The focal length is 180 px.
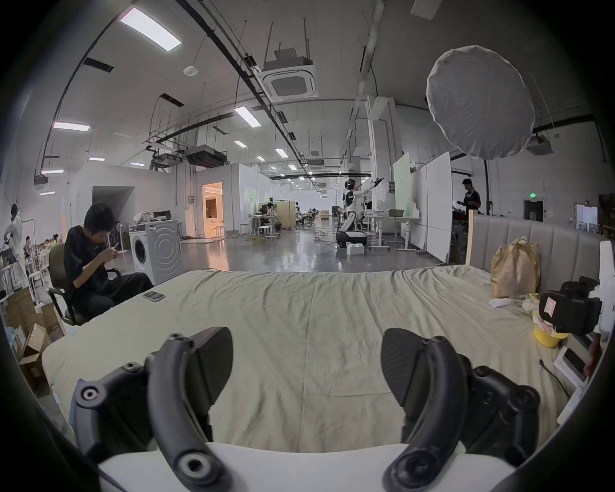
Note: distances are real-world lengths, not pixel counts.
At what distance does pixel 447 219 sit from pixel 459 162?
284.83 inches

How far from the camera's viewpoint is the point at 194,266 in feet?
10.179

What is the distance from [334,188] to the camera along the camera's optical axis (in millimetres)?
7203

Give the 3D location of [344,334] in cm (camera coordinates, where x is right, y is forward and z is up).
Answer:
(10.7, 47.9, -25.3)

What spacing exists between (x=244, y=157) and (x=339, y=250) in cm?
613.1

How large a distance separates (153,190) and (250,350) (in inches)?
306.11

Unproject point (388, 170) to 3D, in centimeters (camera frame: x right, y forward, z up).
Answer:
(265.3, 530.4, 249.9)

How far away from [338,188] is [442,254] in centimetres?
529.7

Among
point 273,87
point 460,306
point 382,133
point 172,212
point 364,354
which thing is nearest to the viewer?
point 364,354

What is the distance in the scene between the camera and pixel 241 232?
266.90 inches

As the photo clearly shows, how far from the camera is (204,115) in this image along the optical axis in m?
4.256

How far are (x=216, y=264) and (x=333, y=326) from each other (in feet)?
10.784

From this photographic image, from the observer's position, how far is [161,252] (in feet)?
6.333

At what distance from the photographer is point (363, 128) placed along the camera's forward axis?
228.63 inches

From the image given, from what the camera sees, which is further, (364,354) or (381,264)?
(381,264)

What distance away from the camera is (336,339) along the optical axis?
0.464m

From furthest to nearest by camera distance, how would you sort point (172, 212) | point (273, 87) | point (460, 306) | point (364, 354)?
point (172, 212) > point (273, 87) > point (460, 306) > point (364, 354)

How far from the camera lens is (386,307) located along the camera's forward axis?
61.4 cm

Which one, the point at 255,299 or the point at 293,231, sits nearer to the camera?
the point at 255,299

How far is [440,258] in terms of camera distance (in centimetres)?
253.7

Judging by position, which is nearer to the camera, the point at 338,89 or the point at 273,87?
the point at 273,87

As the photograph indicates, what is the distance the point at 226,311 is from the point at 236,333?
15.7 centimetres

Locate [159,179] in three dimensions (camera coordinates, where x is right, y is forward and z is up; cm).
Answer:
(-582.0, 529.9, 264.5)
